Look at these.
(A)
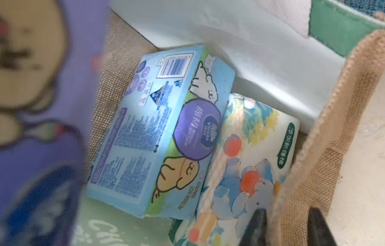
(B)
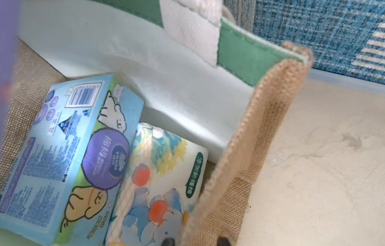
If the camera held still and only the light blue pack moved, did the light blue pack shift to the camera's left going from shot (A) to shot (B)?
yes
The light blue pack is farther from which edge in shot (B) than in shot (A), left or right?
right
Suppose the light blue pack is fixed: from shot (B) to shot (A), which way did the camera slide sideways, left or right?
left
